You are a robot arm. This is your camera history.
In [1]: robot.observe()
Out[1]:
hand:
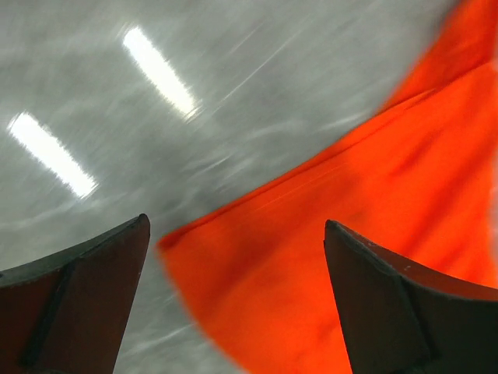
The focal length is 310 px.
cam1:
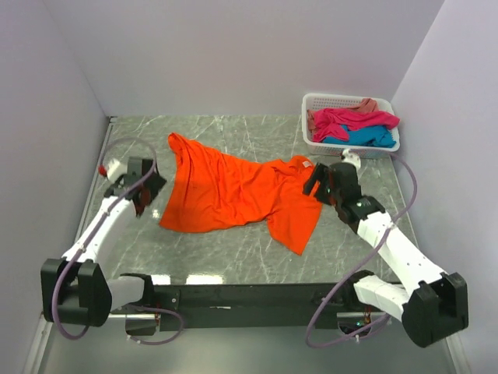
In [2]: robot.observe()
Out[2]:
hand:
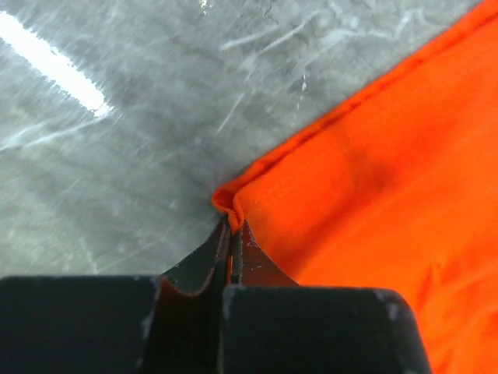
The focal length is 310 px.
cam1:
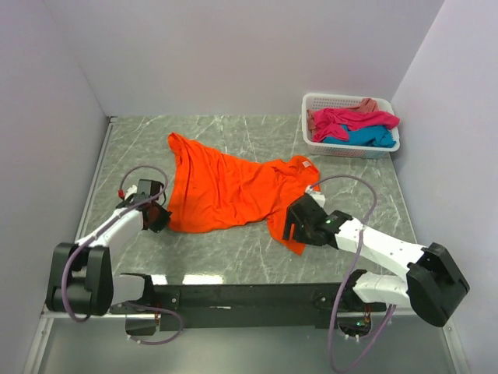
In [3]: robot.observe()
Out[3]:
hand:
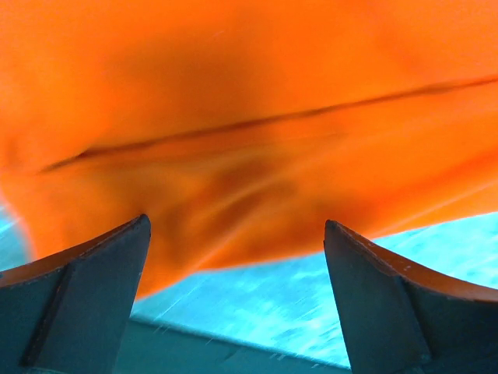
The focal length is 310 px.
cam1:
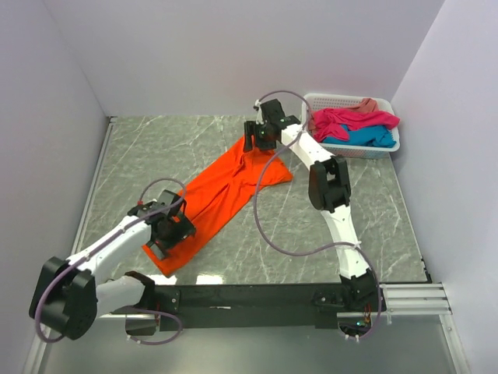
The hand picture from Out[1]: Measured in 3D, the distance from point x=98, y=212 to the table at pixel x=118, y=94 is 0.086 m.
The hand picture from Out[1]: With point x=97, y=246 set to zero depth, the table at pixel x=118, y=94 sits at 0.106 m.
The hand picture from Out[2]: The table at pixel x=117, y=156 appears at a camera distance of 0.127 m.
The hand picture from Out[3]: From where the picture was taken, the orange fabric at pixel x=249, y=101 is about 0.133 m away.
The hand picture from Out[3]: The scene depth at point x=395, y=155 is 0.165 m.
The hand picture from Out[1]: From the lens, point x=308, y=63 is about 0.243 m away.
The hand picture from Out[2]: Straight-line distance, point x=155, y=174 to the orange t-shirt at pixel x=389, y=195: 0.122 m.
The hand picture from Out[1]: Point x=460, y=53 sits 0.281 m from the camera.
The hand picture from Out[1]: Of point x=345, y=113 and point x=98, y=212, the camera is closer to point x=98, y=212.
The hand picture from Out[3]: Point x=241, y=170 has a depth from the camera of 0.154 m.
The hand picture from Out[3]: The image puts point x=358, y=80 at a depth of 0.133 m.
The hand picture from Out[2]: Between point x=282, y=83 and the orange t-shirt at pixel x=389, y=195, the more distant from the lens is the orange t-shirt at pixel x=389, y=195.
